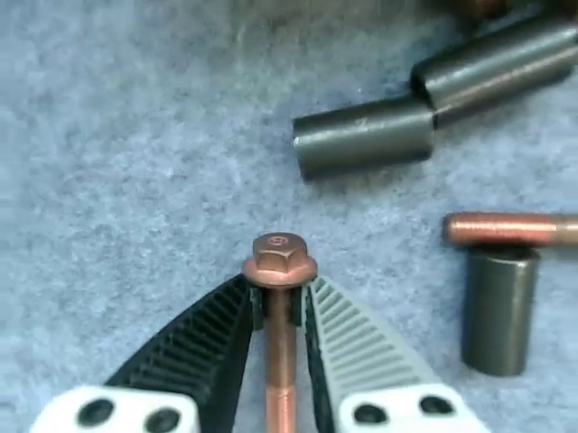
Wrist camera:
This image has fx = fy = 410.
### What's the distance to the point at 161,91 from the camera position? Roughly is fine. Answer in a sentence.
In this image, the depth of the point at 161,91 is roughly 4 inches.

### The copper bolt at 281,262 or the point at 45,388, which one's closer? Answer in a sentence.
Between the point at 45,388 and the copper bolt at 281,262, the lens is nearest to the copper bolt at 281,262.

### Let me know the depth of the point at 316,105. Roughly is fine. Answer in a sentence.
The distance from the camera to the point at 316,105 is 4 inches.

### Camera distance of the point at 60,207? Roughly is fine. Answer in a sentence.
The range from the camera to the point at 60,207 is 5 inches.

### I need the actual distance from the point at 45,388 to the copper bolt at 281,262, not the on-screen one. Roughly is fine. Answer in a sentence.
Measured point to point, the point at 45,388 and the copper bolt at 281,262 are 4 inches apart.

